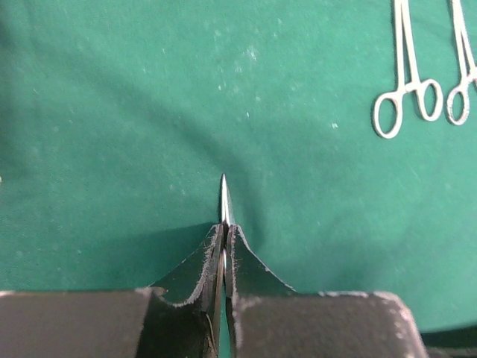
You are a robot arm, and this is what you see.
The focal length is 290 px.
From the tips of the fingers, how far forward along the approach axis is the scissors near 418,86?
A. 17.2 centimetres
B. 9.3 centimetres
B. 9.3 centimetres
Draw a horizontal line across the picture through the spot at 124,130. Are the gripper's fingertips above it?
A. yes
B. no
B. no
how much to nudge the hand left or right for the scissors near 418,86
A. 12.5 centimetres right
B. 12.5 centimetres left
A. 12.5 centimetres right
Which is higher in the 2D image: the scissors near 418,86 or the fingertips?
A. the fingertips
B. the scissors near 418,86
B. the scissors near 418,86
